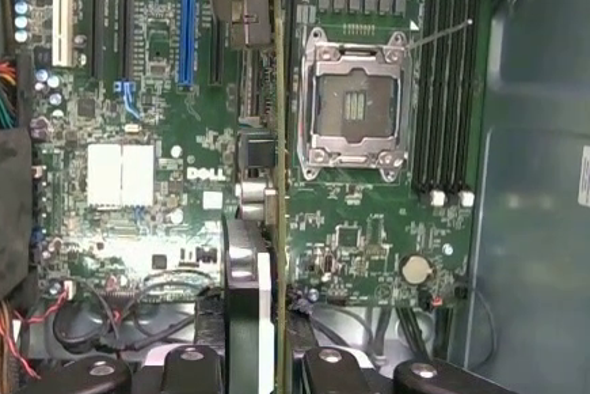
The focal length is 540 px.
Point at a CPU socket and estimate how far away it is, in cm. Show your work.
Pixel: (354, 97)
Endpoints: (350, 167), (357, 45)
Size in the image = √((357 − 350)² + (167 − 45)²) = 122 px
Actual size ≈ 8.3 cm
Distance = focal length × actual size / size in the image = 540 × 8.3 / 122 = 36.7 cm
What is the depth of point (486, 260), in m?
0.361
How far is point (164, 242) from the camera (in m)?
0.373
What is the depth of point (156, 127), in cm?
36.4
